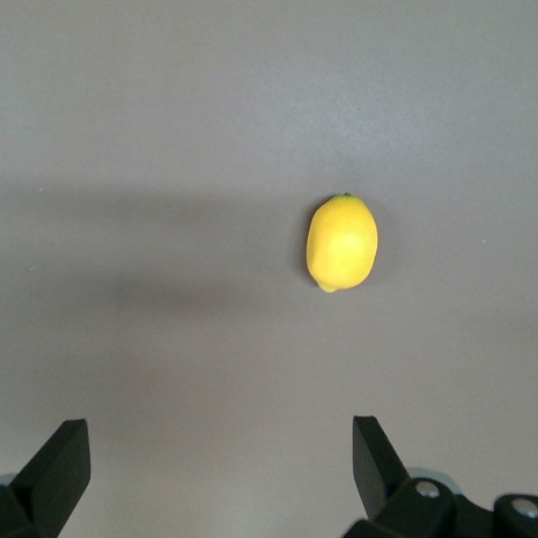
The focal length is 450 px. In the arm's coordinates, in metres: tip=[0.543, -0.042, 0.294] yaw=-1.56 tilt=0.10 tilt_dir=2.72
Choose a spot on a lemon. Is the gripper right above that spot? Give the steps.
Lemon: pixel (343, 243)
Where the gripper would land: (249, 261)
Error right in the picture ≈ 0.081 m
Error up in the picture ≈ 0.028 m
Picture right, in the arm's axes = (cos(yaw), sin(yaw)) = (cos(-1.56), sin(-1.56)) = (0.011, -1.000)
Picture up, in the arm's axes = (-sin(yaw), cos(yaw)) = (1.000, 0.011)
Move = error right × picture right + error up × picture up = 0.081 × (0.011, -1.000) + 0.028 × (1.000, 0.011) = (0.029, -0.081) m
Target = tip + move = (0.543, -0.042) + (0.029, -0.081) = (0.572, -0.123) m
Length of the move = √(0.029² + (-0.081)²) = 0.086 m
Lined up (within 0.02 m)? 0.086 ≥ 0.02, so no
